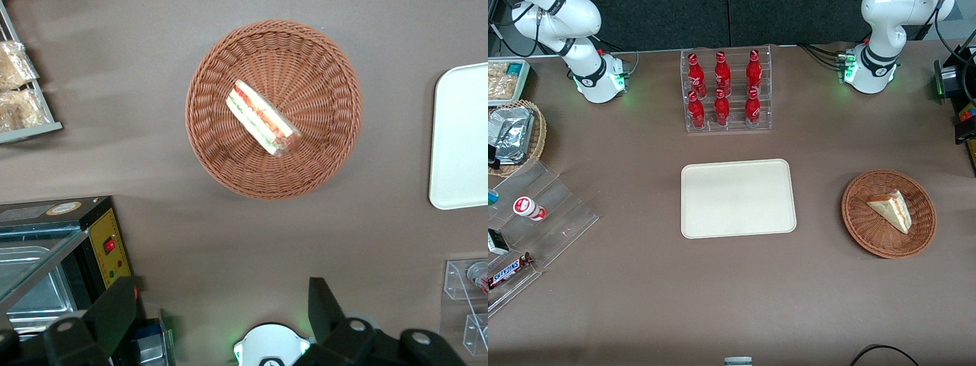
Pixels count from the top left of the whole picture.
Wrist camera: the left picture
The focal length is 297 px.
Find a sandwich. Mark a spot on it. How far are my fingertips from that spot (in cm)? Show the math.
Where the fingertips would meet: at (223, 281), depth ≈ 16.3 cm
Sandwich: at (263, 119), depth ≈ 45.3 cm
Ahead = object depth - fingertip depth = 45.3 - 16.3 = 29.0 cm
Right of the fingertips ≈ 3.9 cm
Down from the fingertips ≈ -15.6 cm
Straight-line distance = √(ahead² + right² + down²) = √(29.0² + 3.9² + (-15.6)²) = 33.2 cm
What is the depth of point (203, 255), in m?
0.66
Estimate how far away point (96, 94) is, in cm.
55.2
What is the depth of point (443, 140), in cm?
54.4
